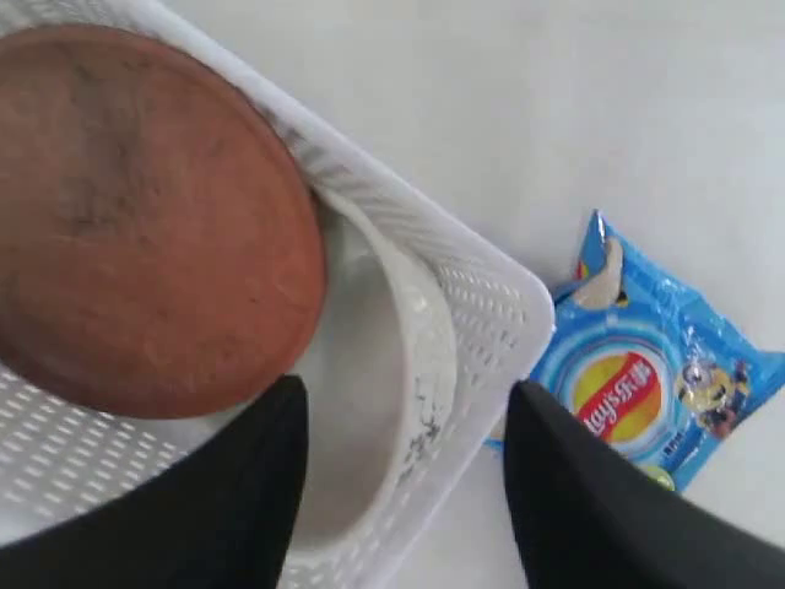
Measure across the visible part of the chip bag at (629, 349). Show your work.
True size ≈ 9.6 cm
Endpoints: (555, 292), (732, 427)
Size in the image = √((732 - 555)² + (427 - 292)²) = 223 px
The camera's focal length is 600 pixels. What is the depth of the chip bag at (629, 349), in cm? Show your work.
Depth = focal length · true size / size in the image = 600 · 9.6 / 223 = 25.8 cm
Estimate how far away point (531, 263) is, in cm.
28.7
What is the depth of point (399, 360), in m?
0.276
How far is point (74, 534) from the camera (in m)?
0.063
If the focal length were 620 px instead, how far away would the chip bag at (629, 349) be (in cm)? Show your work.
Depth = focal length · true size / size in the image = 620 · 9.6 / 223 = 26.7 cm
